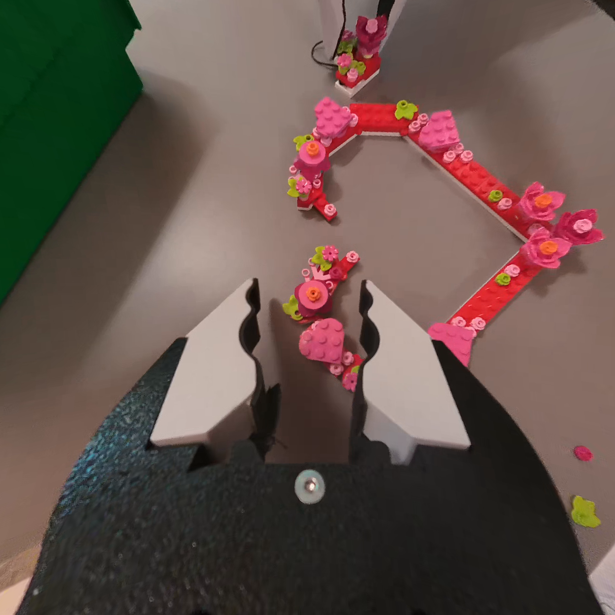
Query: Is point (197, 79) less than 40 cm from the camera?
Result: Yes
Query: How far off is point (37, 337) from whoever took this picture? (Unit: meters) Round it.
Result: 0.17 m or so.
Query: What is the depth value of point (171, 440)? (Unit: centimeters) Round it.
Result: I'd estimate 6 cm.
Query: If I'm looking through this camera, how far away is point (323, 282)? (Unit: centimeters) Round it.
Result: Looks like 15 cm.
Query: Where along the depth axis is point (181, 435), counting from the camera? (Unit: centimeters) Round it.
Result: The depth is 6 cm.
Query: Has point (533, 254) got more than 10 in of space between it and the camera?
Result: No
